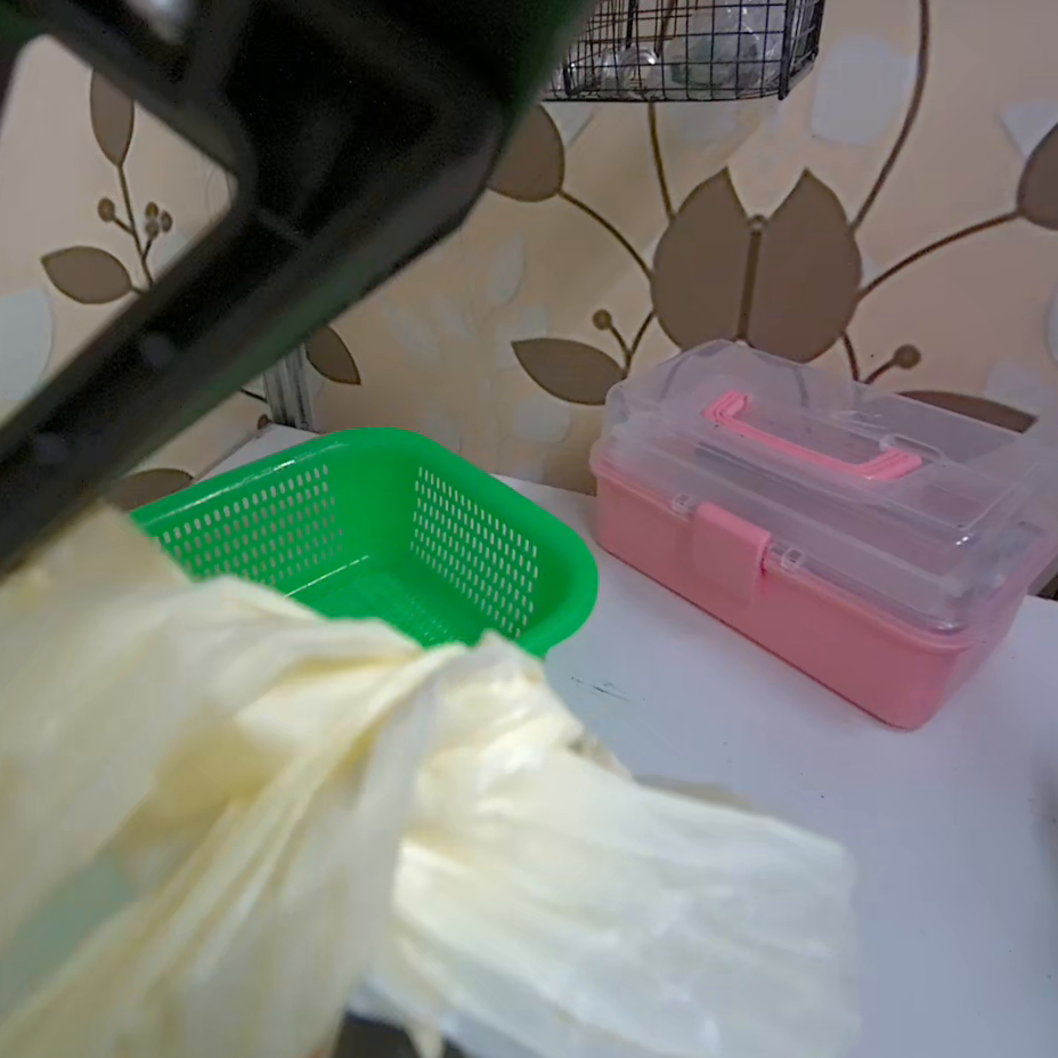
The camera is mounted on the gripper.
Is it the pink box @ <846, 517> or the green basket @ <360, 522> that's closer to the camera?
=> I'd say the pink box.
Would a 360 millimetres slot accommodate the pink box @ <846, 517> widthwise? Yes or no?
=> yes
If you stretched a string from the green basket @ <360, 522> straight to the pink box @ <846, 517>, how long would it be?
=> The distance is about 33.3 centimetres.
